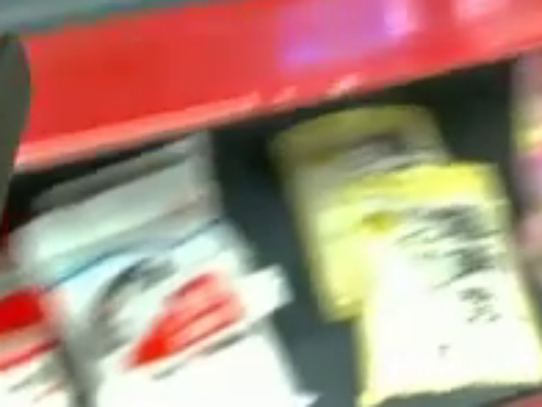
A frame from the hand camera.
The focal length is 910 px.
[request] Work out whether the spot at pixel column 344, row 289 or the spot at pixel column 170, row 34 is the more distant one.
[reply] spot at pixel column 344, row 289
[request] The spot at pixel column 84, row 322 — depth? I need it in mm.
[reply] 649
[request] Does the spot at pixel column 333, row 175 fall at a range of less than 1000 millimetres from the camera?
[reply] yes
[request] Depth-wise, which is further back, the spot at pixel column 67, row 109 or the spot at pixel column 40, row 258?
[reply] spot at pixel column 40, row 258
